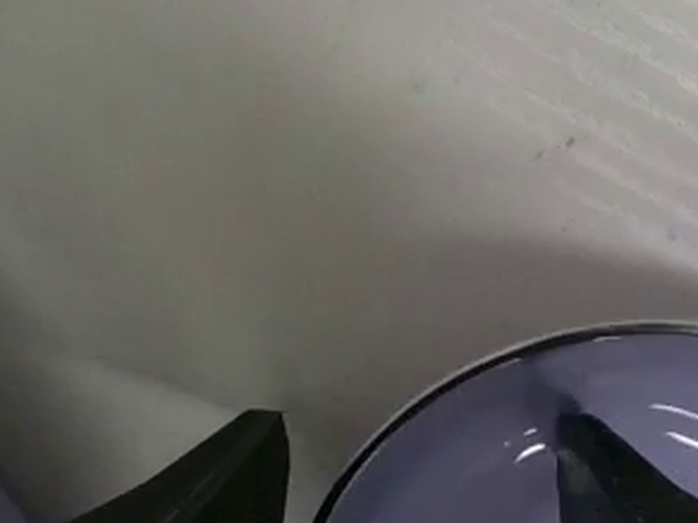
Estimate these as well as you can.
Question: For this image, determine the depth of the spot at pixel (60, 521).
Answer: 6.7 inches

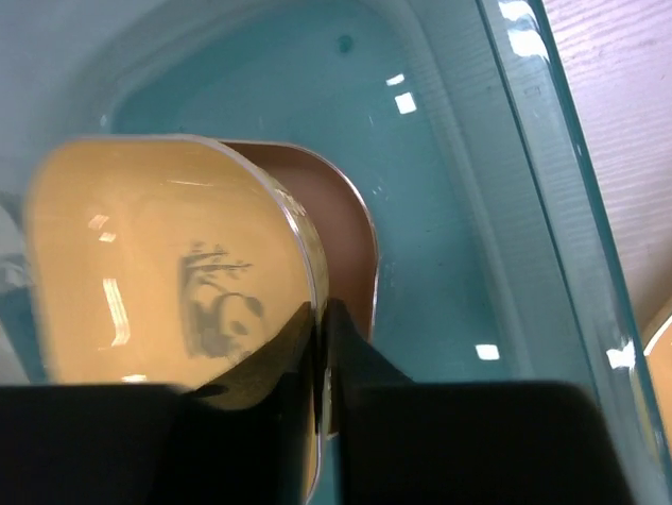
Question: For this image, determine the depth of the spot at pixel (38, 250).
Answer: 6.7 inches

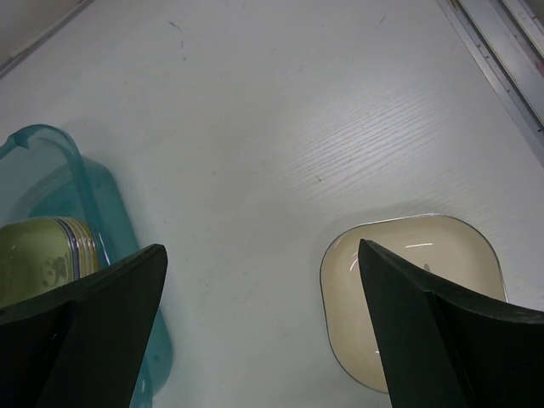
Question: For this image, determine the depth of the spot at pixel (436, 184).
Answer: 12.1 inches

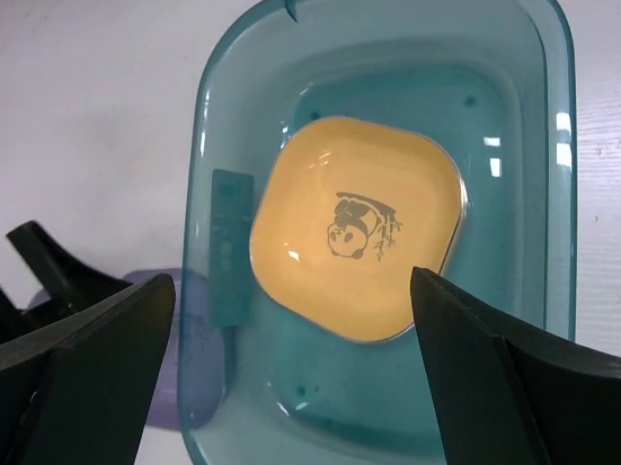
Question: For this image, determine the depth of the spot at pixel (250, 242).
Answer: 13.4 inches

